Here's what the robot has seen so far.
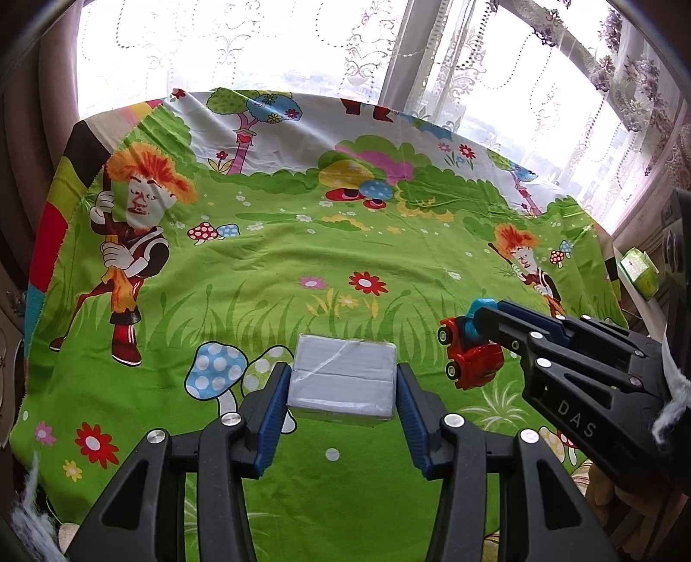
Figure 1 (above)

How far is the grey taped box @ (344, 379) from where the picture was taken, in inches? Approx. 4.2 in
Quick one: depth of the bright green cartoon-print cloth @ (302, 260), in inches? Approx. 11.0 in
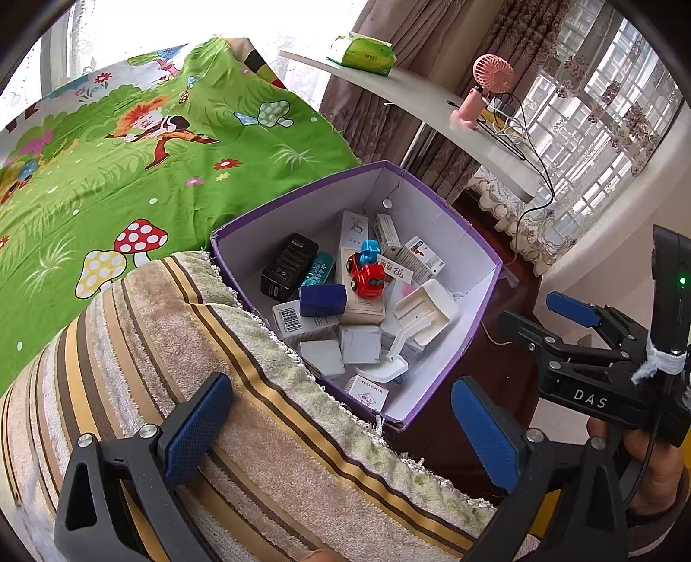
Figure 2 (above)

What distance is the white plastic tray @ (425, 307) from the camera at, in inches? Approx. 13.3 in
